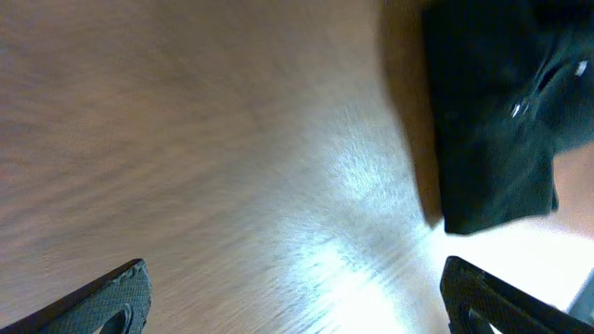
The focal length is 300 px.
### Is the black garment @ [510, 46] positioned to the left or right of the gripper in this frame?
Right.

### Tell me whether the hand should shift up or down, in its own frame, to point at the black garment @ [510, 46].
Up.

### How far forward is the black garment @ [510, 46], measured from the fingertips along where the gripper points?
16.3 cm.

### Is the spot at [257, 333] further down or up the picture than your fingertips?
Down.

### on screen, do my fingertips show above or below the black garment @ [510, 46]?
Below.

